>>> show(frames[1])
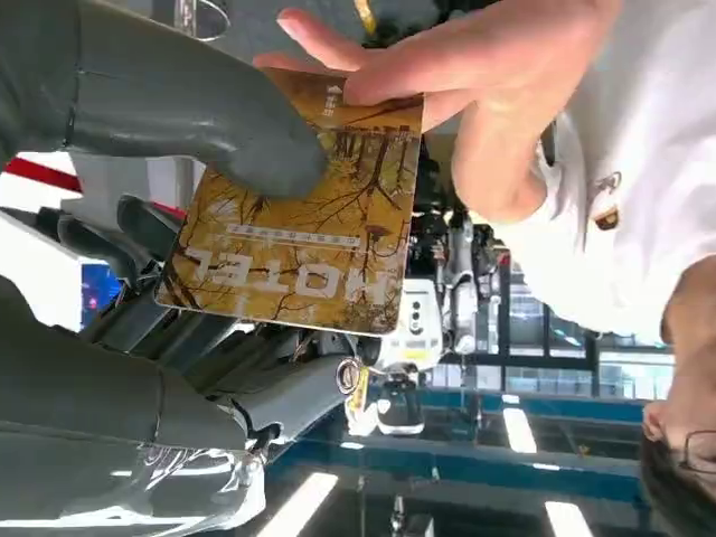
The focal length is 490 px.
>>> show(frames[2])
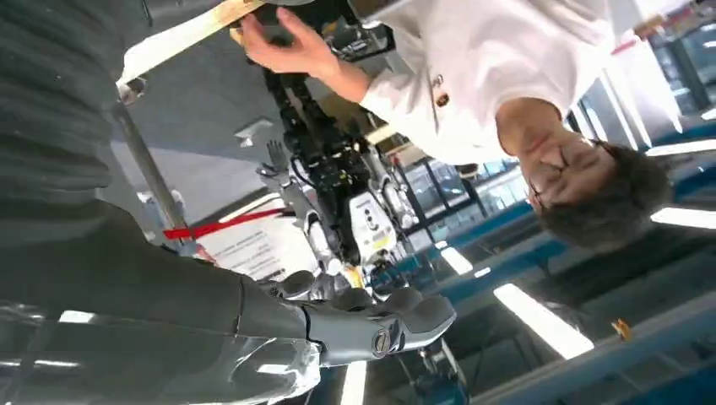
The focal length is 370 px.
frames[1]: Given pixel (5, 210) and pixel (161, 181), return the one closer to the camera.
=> pixel (5, 210)
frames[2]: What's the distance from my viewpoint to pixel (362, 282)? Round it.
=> about 2.2 metres
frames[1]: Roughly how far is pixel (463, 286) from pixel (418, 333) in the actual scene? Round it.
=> about 0.3 metres
